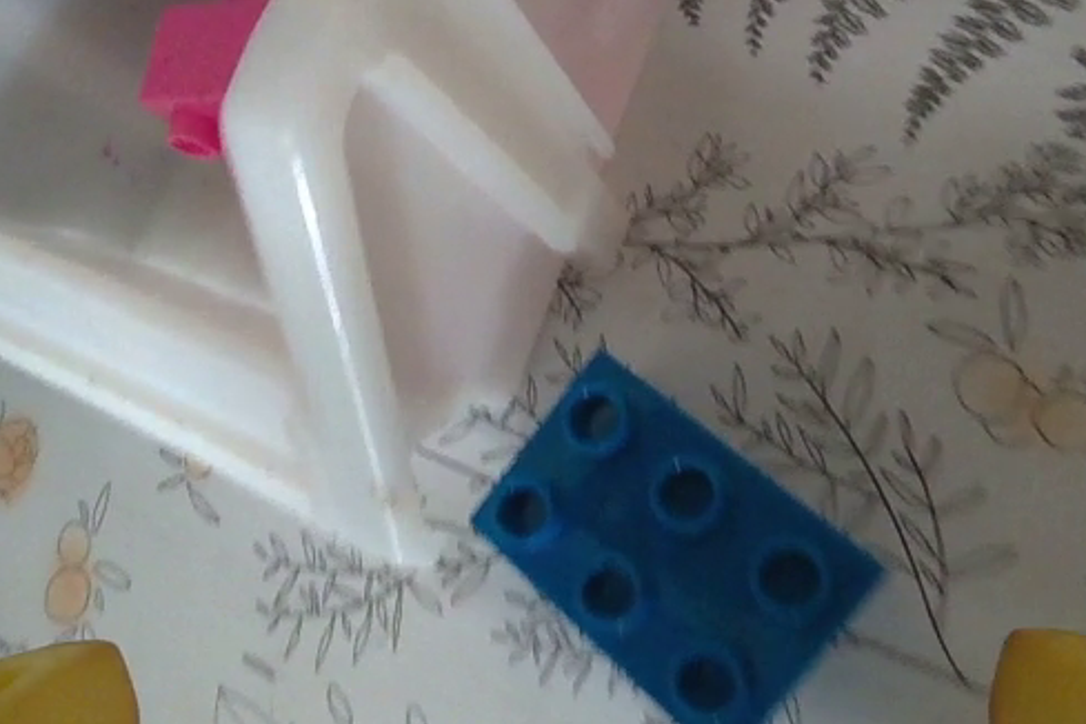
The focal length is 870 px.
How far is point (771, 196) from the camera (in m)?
0.14
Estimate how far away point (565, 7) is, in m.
0.12
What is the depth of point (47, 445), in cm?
19.0
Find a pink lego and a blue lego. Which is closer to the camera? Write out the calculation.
Pink lego: pixel (198, 45), depth: about 14.8 cm
Blue lego: pixel (711, 585), depth: about 10.8 cm
Depths: 10.8 < 14.8
Answer: blue lego
